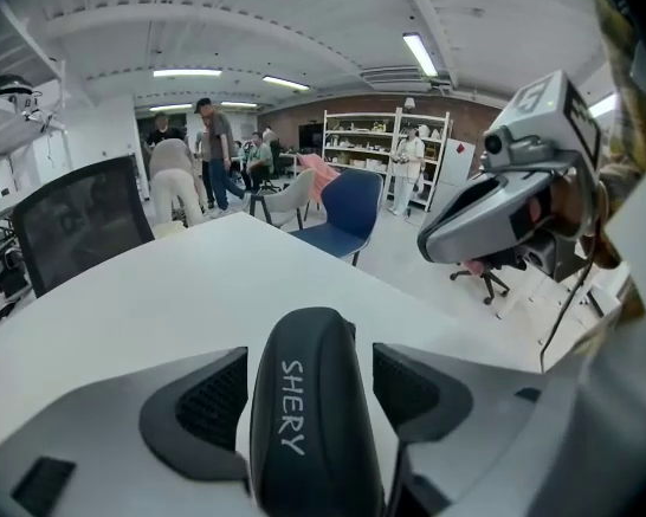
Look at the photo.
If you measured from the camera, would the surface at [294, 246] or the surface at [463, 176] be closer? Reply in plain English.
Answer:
I'd say the surface at [294, 246].
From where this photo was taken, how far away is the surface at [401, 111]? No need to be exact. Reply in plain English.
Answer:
It's 3.0 m away.
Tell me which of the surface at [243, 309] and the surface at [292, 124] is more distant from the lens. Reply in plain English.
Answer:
It would be the surface at [292, 124].
